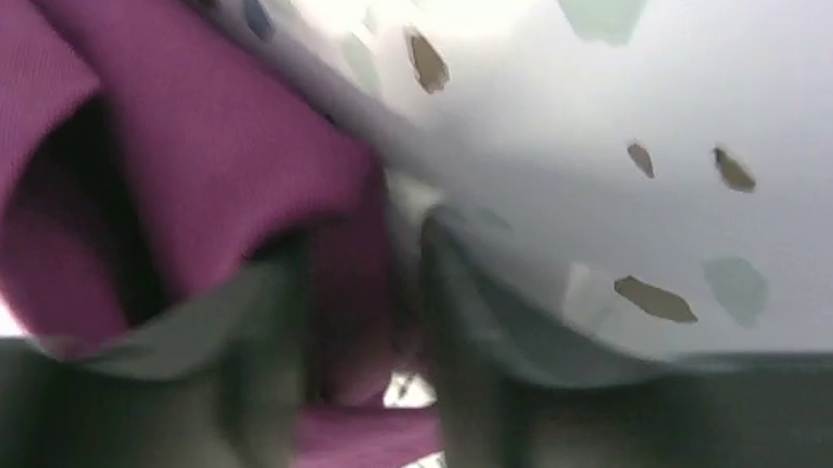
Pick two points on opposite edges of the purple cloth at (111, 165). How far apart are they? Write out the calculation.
True size ≈ 6.8 cm
Opposite edges: (0, 291), (224, 40)
Size in pixels = √((224 - 0)² + (291 - 40)²) = 336 px
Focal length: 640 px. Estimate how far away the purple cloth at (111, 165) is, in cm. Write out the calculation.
Distance = focal length × true size / size in pixels = 640 × 6.8 / 336 = 13.0 cm
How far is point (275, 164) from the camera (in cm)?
12.2
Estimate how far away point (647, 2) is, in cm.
6.8
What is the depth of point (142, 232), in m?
0.147
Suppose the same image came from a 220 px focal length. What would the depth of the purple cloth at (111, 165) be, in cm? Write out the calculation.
Distance = focal length × true size / size in pixels = 220 × 6.8 / 336 = 4.5 cm
